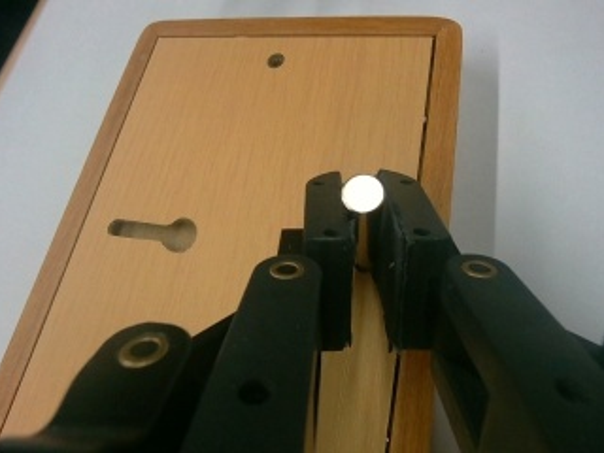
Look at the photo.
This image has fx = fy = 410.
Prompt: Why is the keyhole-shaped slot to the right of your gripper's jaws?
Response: It isn't; the keyhole-shaped slot is to the left of my gripper's jaws.

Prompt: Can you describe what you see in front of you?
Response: My black gripper jaws are closed around a slim upright piece with a bright, round, whitish end. Beneath them is a wooden board with a raised border, a small round hole and a keyhole-shaped slot, lying on a pale surface.

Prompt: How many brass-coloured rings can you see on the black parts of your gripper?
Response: There are three brass-coloured rings visible on my gripper.

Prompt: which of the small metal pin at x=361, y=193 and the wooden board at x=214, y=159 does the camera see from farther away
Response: The wooden board.

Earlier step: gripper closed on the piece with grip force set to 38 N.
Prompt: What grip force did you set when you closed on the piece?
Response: 38 N

